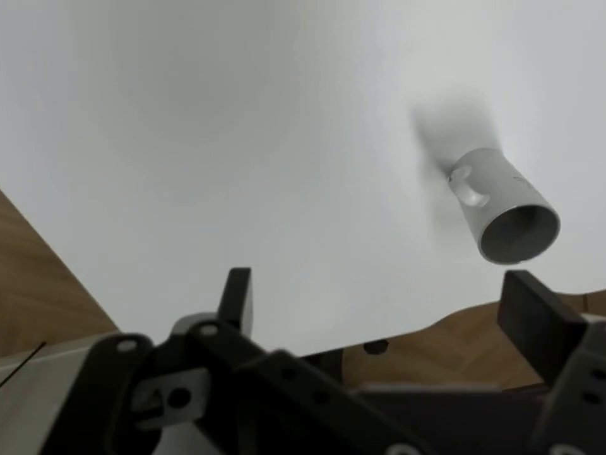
depth from camera for pixel column 184, row 97
(A) 51.1 cm (B) 5.8 cm (C) 24.7 cm (D) 12.0 cm
A

Given 25 cm, is pixel column 459, row 28 nearer the camera than that?
(A) No (B) Yes
A

Under 90 cm from the camera, pixel column 69, row 320?
(A) Yes (B) No
B

For pixel column 440, row 360 and pixel column 320, row 179, whose distance to the camera is larger?
(A) pixel column 320, row 179 (B) pixel column 440, row 360
B

